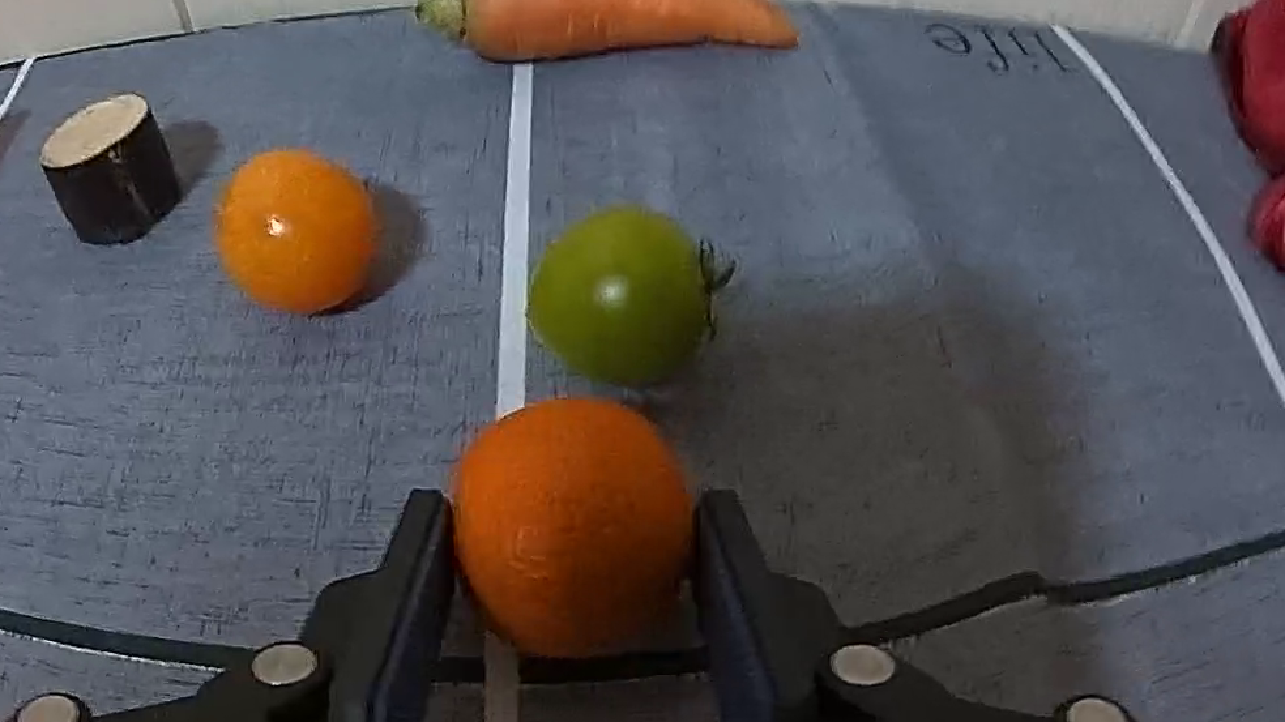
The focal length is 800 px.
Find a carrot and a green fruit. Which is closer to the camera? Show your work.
Carrot: pixel (511, 13), depth ≈ 21.3 cm
Green fruit: pixel (620, 297), depth ≈ 13.8 cm
Depths: 13.8 < 21.3
Answer: green fruit
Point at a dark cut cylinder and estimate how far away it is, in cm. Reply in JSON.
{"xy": [105, 161], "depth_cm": 17.4}
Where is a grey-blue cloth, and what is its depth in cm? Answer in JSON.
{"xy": [982, 397], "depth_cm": 14.5}
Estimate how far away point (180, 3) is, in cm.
25.1
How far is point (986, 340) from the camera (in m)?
0.158
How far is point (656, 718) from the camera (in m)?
0.114
